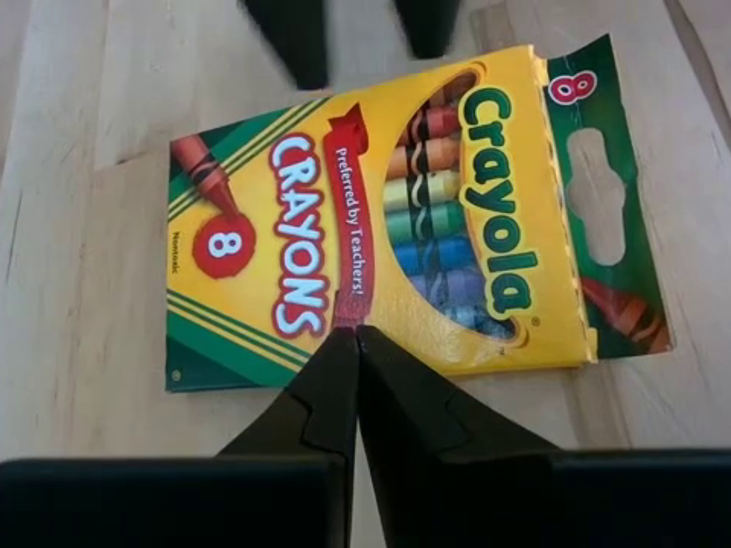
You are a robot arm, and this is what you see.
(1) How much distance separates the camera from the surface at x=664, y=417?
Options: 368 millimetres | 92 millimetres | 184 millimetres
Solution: 92 millimetres
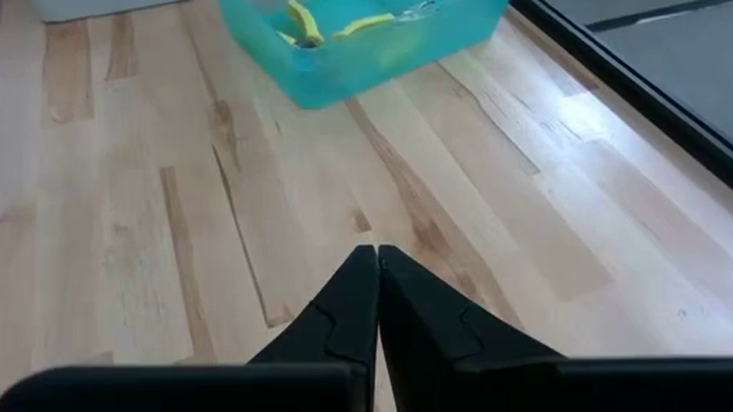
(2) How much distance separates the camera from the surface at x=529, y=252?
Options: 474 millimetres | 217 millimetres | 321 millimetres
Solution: 321 millimetres
